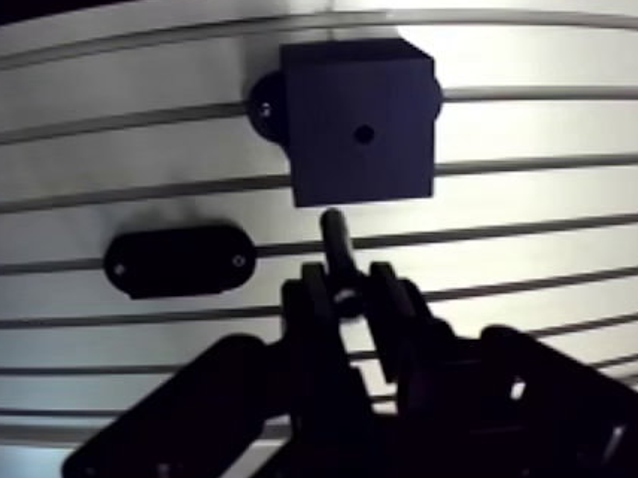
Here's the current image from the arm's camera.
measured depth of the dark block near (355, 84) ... 0.27 meters
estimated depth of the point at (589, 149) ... 0.37 meters
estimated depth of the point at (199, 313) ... 0.41 meters
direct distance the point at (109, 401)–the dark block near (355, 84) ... 0.33 meters
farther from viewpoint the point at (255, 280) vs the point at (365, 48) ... The point at (255, 280)
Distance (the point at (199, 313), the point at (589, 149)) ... 0.31 meters
